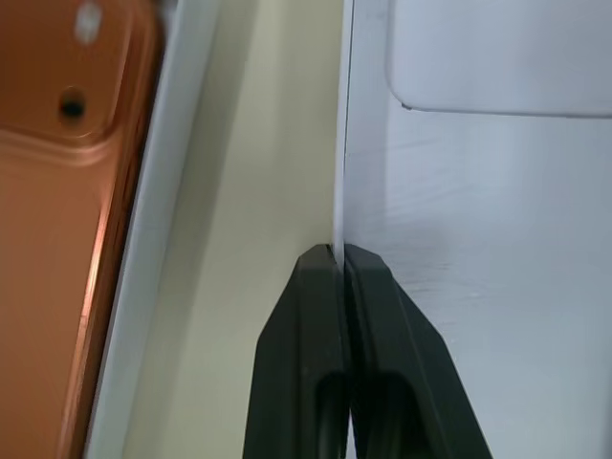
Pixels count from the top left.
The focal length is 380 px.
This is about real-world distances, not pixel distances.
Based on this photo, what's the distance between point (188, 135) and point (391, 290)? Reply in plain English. Measured in 3D, the distance from point (188, 135) to point (391, 290) is 0.075 metres.
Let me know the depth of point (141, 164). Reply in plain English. From the viewpoint of this photo, point (141, 164) is 0.093 metres away.
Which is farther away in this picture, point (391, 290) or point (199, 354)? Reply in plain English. Looking at point (391, 290) and point (199, 354), the one further back is point (199, 354).
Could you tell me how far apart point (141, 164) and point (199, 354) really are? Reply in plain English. The distance from point (141, 164) to point (199, 354) is 0.060 metres.
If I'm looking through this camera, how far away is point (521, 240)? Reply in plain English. Point (521, 240) appears at a camera distance of 0.101 metres.
